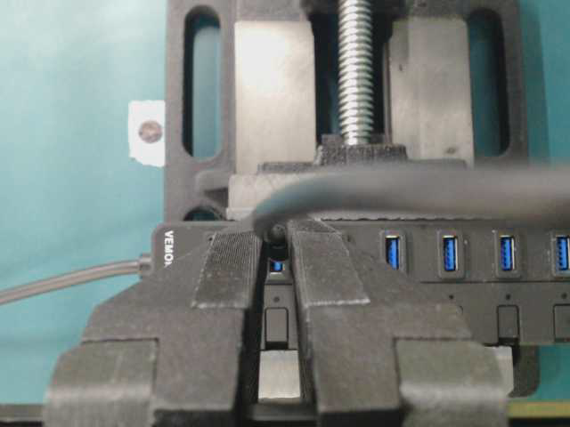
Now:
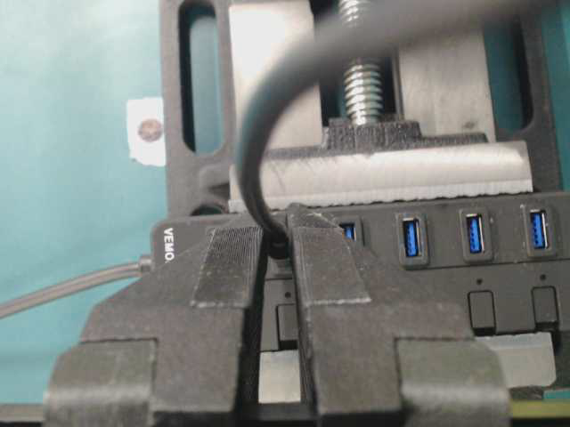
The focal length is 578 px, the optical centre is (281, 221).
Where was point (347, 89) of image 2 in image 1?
[342, 110]
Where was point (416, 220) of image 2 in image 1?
[398, 237]
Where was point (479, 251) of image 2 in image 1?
[453, 269]
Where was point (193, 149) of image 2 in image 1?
[191, 153]
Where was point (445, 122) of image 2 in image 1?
[430, 146]
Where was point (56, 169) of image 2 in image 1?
[57, 163]
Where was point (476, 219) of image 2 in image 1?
[452, 240]
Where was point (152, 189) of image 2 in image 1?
[149, 188]
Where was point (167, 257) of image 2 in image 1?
[167, 258]
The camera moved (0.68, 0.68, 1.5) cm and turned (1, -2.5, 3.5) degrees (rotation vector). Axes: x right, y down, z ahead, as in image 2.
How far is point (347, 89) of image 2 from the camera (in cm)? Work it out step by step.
Match in image 1: (342, 110)
Lens distortion: small
Without the rotation = (342, 110) rotated by (-1, 2.5, -3.5) degrees = (361, 116)
Disparity in y = 116 − 89 = 27 px
Pixels from centre = 116 − 221 = -105 px
Depth = (focal length × move down − pixels from centre × move ahead) ÷ disparity = (578 × 0.68 − (-105) × 1.5) ÷ 27 = (393.04 − (-157.5)) ÷ 27 = 550.54 ÷ 27 = 20.4 cm
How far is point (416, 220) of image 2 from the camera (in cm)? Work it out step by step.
Match in image 1: (398, 237)
Lens distortion: small
Without the rotation = (398, 237) rotated by (-1, 2.5, -3.5) degrees = (426, 239)
Disparity in y = 239 − 220 = 19 px
Pixels from centre = 239 − 221 = 18 px
Depth = (focal length × move down − pixels from centre × move ahead) ÷ disparity = (578 × 0.68 − 18 × 1.5) ÷ 19 = (393.04 − 27) ÷ 19 = 366.04 ÷ 19 = 19.3 cm
